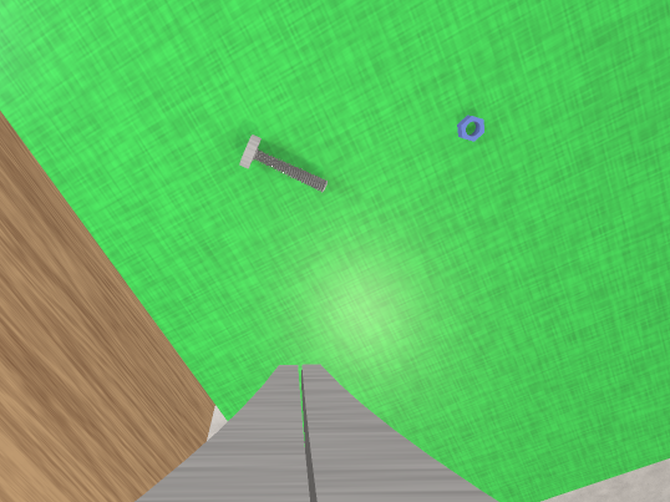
Along the tool's pointing axis, how far past the tip is pixel (x=519, y=71)? -> ~31.4 centimetres.
The bolt at pixel (x=280, y=165) is the target. How far do I shift sideways and vertically to align? -> Left: 0.5 centimetres / up: 0.5 centimetres.
Tell the distance of the fingers tips to the nut at pixel (x=477, y=130). -> ~35.4 centimetres.
fingertips to the bolt at pixel (x=280, y=165), forward component along the gripper's axis only? -> ~30.1 centimetres.
